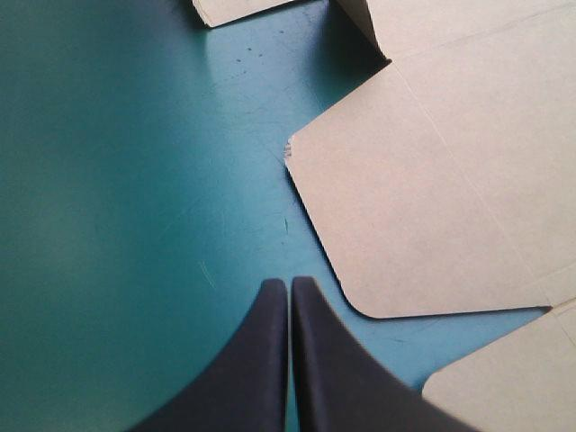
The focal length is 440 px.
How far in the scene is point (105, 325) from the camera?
0.234 metres

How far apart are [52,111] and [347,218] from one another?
8.16 inches

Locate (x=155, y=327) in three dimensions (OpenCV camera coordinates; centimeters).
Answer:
(-6.7, 7.0, 23.4)

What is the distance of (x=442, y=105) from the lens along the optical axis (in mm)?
303

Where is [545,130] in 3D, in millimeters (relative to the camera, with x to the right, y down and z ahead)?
(170, -41, 293)

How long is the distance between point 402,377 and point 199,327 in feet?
0.349

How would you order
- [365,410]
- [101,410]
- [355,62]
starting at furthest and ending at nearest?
[355,62] → [101,410] → [365,410]

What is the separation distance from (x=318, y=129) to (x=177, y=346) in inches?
6.19

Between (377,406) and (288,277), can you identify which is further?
(288,277)

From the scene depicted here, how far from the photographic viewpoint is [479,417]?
215mm

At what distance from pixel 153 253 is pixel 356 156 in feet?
0.449

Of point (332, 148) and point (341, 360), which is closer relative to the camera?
point (341, 360)

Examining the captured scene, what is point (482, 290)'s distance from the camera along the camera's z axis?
24.3cm

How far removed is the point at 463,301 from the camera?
0.241 meters

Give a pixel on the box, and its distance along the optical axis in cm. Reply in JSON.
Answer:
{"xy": [424, 208], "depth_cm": 26.6}

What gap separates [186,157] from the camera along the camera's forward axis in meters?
0.282

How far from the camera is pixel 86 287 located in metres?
0.244

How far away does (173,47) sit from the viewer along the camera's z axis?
1.072ft
